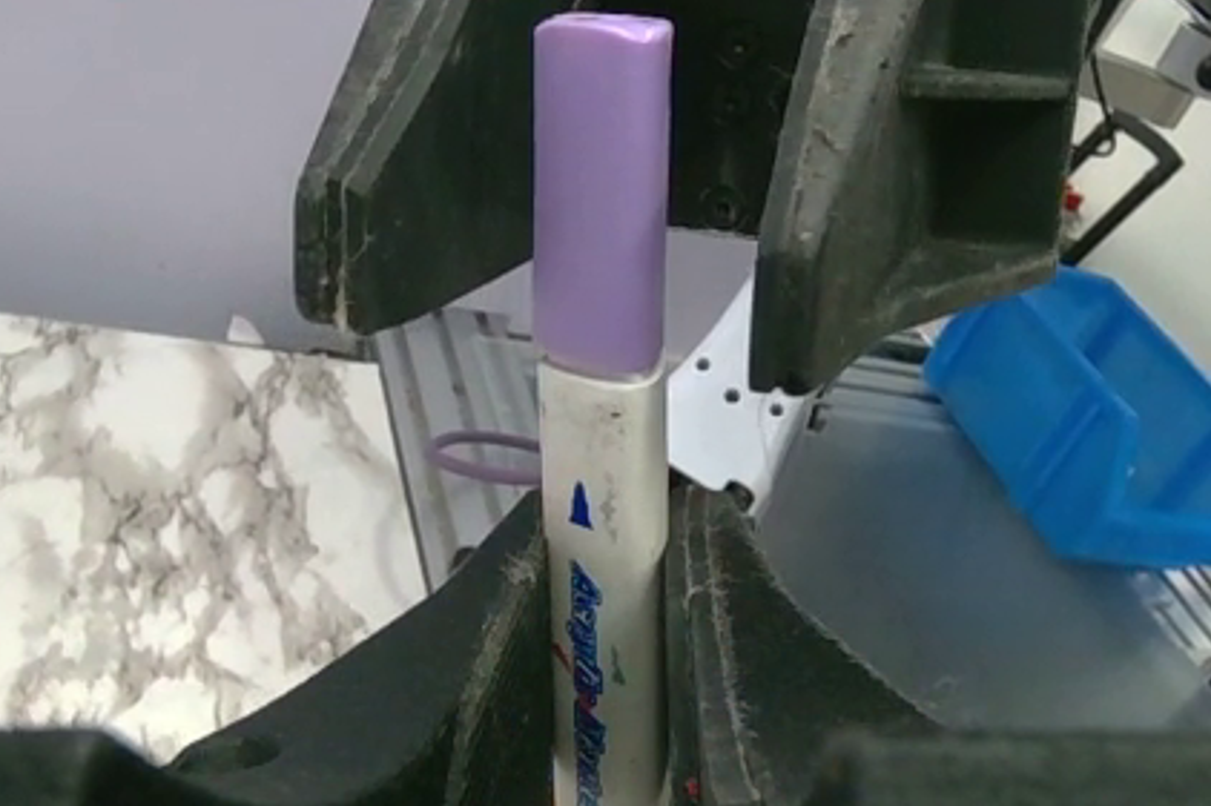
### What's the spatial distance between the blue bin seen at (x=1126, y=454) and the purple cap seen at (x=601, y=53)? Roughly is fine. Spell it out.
Seventy-four centimetres.

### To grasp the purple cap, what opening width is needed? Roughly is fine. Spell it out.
One centimetre.

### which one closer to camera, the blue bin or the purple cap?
The purple cap.

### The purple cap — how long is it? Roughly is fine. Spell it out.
Three centimetres.

